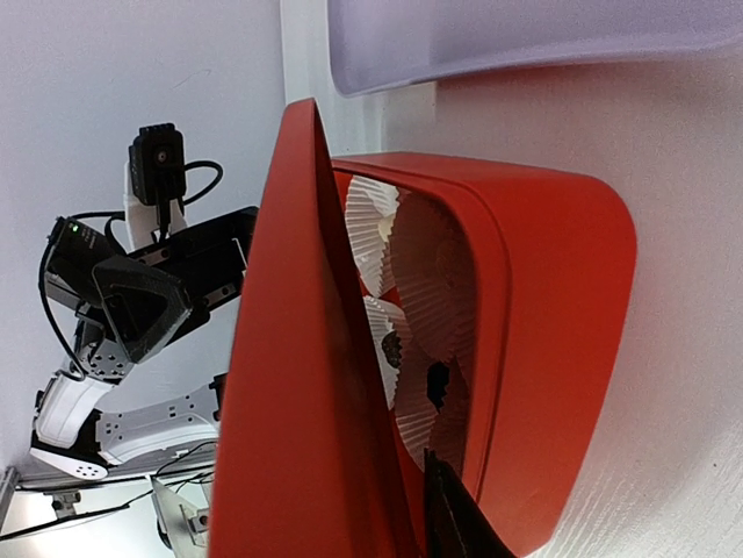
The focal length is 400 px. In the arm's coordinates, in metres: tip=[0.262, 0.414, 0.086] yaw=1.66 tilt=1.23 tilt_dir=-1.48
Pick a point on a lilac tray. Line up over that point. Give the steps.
Lilac tray: pixel (388, 43)
Going straight down, the gripper lands at: (486, 439)
Offset right in the picture ≈ -0.176 m
Offset up in the picture ≈ 0.120 m
Picture right, in the arm's axes = (cos(yaw), sin(yaw)) = (cos(1.66), sin(1.66)) = (-0.089, 0.996)
Picture up, in the arm's axes = (-sin(yaw), cos(yaw)) = (-0.996, -0.089)
Move = offset right × picture right + offset up × picture up = -0.176 × (-0.089, 0.996) + 0.120 × (-0.996, -0.089) = (-0.104, -0.186) m
Goal = tip + move = (0.262, 0.414) + (-0.104, -0.186) = (0.158, 0.228) m
Distance to move = √((-0.104)² + (-0.186)²) = 0.213 m
Lined up to begin with (within 0.02 m)? 0.213 ≥ 0.02, so no
